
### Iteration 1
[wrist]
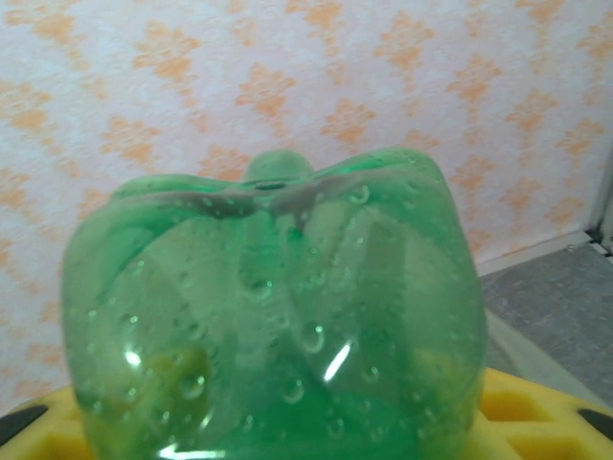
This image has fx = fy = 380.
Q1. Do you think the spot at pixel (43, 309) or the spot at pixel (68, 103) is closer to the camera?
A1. The spot at pixel (68, 103)

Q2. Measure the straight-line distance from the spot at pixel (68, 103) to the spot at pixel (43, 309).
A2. About 294 mm


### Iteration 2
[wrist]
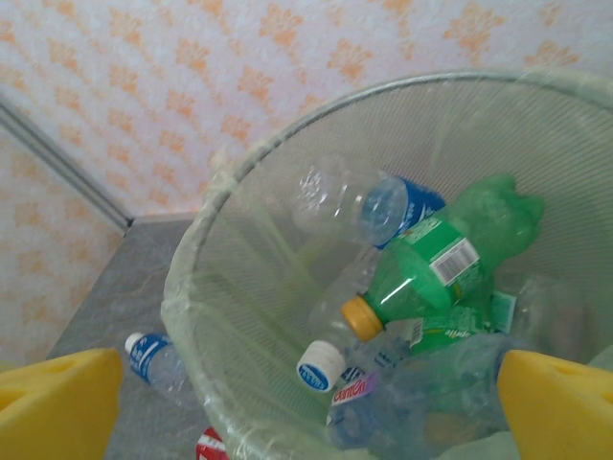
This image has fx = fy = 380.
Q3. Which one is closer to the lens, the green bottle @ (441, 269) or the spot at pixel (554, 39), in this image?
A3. The green bottle @ (441, 269)


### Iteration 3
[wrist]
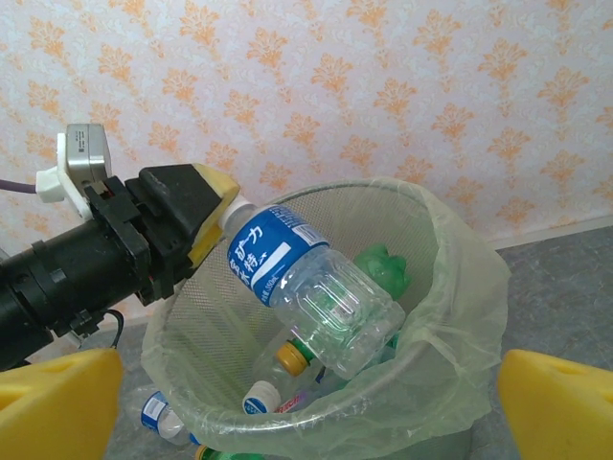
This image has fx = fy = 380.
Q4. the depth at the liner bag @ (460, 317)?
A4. About 226 mm

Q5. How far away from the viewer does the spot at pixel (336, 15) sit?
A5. About 472 mm

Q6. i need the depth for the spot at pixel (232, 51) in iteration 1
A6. About 338 mm

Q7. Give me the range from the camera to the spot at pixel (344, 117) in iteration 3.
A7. About 553 mm

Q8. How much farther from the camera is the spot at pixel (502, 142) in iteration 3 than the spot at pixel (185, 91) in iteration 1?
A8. 201 mm

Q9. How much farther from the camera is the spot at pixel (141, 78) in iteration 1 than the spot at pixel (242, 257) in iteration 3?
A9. 83 mm

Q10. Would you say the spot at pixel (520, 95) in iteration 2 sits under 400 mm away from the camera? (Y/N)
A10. Y

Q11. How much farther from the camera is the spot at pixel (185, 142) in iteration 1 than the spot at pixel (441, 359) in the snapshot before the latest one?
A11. 200 mm

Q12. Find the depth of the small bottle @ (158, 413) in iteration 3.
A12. About 545 mm

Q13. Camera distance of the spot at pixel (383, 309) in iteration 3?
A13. About 232 mm

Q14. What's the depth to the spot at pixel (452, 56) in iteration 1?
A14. About 378 mm

